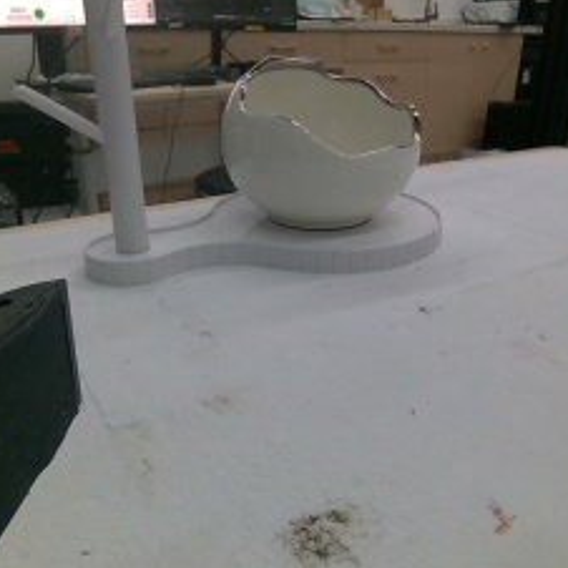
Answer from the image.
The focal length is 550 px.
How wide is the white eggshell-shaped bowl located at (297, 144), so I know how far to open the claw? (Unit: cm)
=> That'd be about 12.5cm.
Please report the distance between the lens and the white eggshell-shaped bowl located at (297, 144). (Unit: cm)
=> It's 32.0cm away.
